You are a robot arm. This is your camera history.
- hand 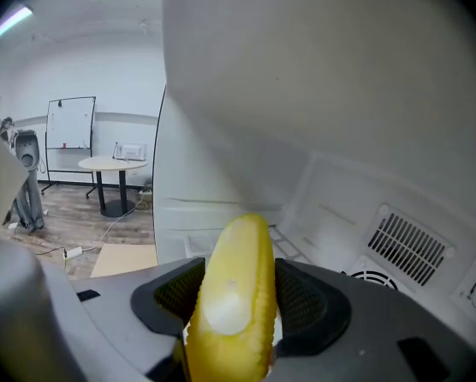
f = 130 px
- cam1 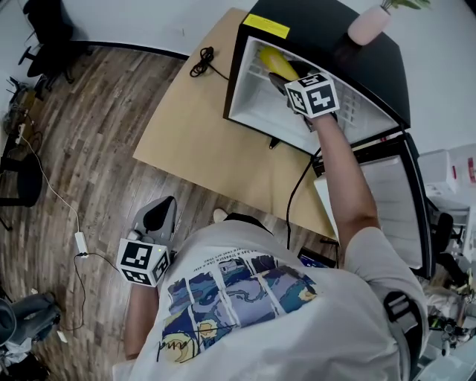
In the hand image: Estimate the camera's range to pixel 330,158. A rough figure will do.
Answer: Roughly 6 in from the viewpoint.
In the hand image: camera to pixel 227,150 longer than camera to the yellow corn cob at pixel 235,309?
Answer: yes
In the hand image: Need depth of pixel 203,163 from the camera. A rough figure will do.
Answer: Looks like 5 in.
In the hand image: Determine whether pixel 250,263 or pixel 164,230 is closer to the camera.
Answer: Pixel 250,263 is in front.
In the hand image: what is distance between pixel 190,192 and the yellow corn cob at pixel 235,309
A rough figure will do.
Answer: That's roughly 4 in.
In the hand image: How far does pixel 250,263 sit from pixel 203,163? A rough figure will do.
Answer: 4 in or so.
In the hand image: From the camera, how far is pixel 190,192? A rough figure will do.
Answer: Estimated at 5 in.
